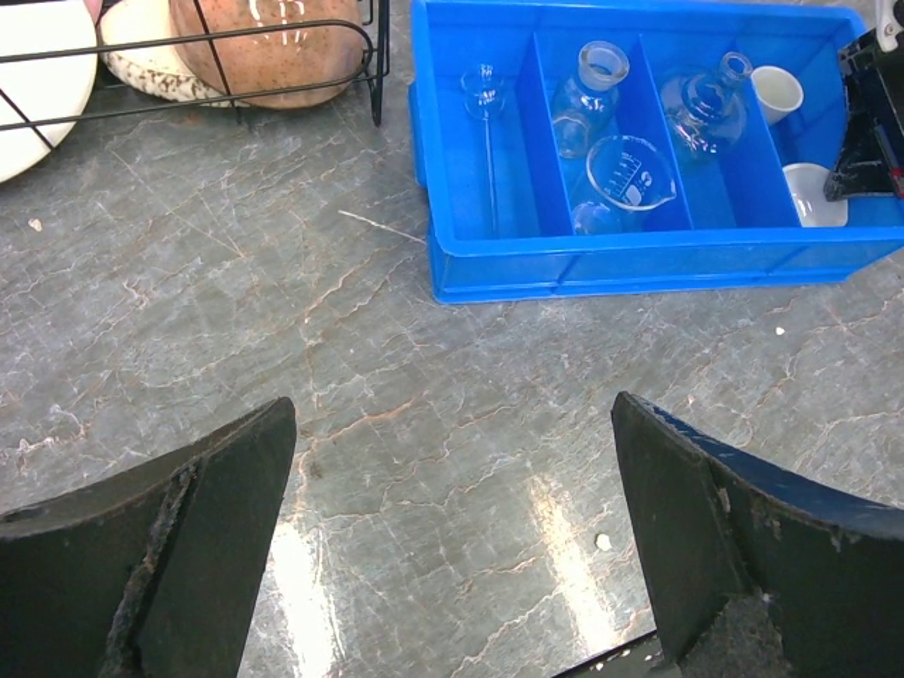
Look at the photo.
if the hand moves 100 millimeters straight ahead, does it still fall short of the blue tray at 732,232
(yes/no) yes
From the camera, how far is the small white dish at 805,177? Reply in plain English. Maybe 432 millimeters.
Left or right of the gripper: the blue tray? Reply in plain English. Pretty sure it's right.
State the lateral offset of the small white dish at 805,177 with respect to the gripper tips. Reply in plain English. Maybe 276 millimeters to the right.
